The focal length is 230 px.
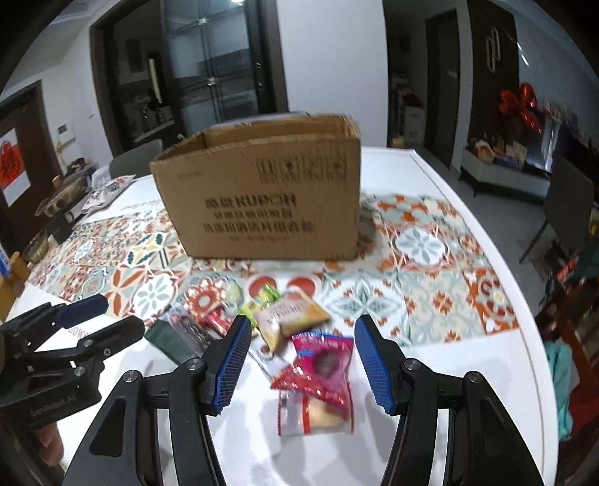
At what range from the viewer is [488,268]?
0.798 ft

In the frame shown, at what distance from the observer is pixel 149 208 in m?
0.470

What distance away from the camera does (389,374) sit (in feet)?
0.233

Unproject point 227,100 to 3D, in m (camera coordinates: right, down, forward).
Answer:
(-0.502, -1.043, 1.216)

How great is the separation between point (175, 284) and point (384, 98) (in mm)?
1398

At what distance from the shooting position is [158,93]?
7.384 feet

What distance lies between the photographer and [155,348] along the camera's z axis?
0.207 meters

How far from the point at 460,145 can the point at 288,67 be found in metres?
2.016

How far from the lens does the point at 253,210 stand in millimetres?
236

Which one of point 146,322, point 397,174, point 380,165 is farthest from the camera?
point 380,165

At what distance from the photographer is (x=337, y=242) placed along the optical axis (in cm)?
25.6

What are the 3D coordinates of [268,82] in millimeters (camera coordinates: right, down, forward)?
(-213, -1077, 1104)

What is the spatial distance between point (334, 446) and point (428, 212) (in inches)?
14.24

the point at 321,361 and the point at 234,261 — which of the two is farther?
the point at 234,261

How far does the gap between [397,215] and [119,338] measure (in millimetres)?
374

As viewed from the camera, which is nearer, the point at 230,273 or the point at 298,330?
the point at 298,330

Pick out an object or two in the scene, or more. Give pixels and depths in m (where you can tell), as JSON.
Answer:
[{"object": "yellowish packet", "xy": [292, 318], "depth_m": 0.202}, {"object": "pink packet", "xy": [326, 359], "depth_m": 0.174}, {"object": "mug", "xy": [61, 229]}, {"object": "open cardboard box", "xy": [262, 202], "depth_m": 0.228}, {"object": "bread packet", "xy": [311, 411], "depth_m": 0.150}, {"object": "dark green packet", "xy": [169, 337], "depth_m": 0.204}]

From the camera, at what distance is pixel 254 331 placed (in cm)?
21.3
